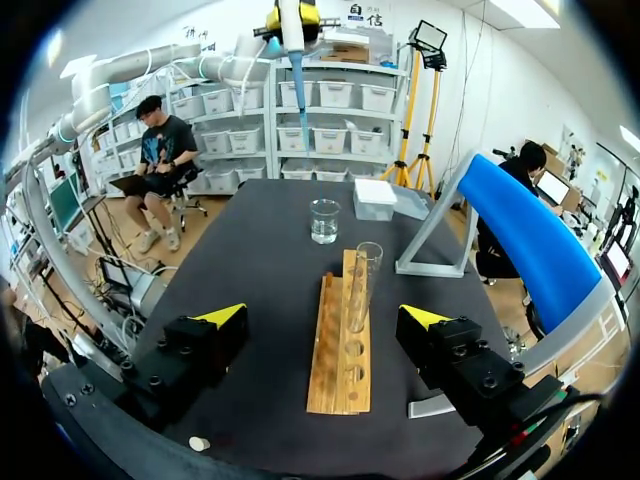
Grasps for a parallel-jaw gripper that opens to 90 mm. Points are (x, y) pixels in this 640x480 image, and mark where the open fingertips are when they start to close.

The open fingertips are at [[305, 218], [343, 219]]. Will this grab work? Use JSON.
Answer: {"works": true}

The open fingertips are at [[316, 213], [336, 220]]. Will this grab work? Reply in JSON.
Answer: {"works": false, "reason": "too_narrow"}

